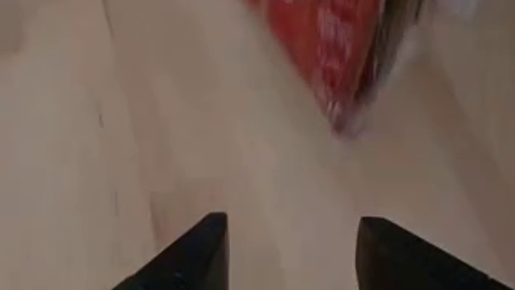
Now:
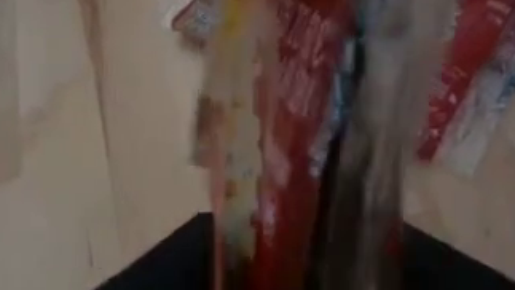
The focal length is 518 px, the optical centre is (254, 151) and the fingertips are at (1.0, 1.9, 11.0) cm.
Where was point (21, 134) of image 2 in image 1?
[22, 5]
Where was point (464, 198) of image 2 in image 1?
[463, 40]
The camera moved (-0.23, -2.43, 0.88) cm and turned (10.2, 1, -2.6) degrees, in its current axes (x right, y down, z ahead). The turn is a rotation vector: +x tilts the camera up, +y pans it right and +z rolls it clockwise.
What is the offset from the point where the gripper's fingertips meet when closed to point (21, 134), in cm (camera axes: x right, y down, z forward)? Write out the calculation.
Match in image 1: (22, 5)
Lens distortion: small
With the camera's turn undone = (22, 5) rotated by (-10.2, -1, 2.6) degrees = (24, 90)
Shift in y = 90 - 134 = -44 px
Pixels from centre = 90 - 151 = -61 px
Depth = (focal length × move down - pixels from centre × move ahead) / shift = (518 × (-2.43) - (-61) × 0.88) / (-44) = (-1258.74 - (-53.68)) / (-44) = -1205.06 / (-44) = 27.4 cm
Right of the camera = (x - centre x) × depth / focal length = (21 - 254) × 27.4 / 518 = -12.3 cm
Down from the camera = (y - centre y) × depth / focal length = (134 - 151) × 27.4 / 518 = -0.9 cm
From the fingertips = (right, down, depth) - fingertips = (-12.3, -0.9, 27.4) - (1.0, 1.9, 11.0) = (-13.3, -2.8, 16.4) cm
Between the fingers? no
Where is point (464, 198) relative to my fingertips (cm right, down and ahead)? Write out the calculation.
Match in image 1: (463, 40)
Lens distortion: small
With the camera's turn undone = (463, 40) rotated by (-10.2, -1, 2.6) degrees = (451, 143)
Shift in y = 143 - 198 = -55 px
Pixels from centre = 143 - 151 = -8 px
Depth = (focal length × move down - pixels from centre × move ahead) / shift = (518 × (-2.43) - (-8) × 0.88) / (-55) = (-1258.74 - (-7.04)) / (-55) = -1251.7 / (-55) = 22.8 cm
Right of the camera = (x - centre x) × depth / focal length = (464 - 254) × 22.8 / 518 = 9.2 cm
Down from the camera = (y - centre y) × depth / focal length = (198 - 151) × 22.8 / 518 = 2.1 cm
From the fingertips = (right, down, depth) - fingertips = (9.2, 2.1, 22.8) - (1.0, 1.9, 11.0) = (8.2, 0.2, 11.8) cm
Between the fingers? no
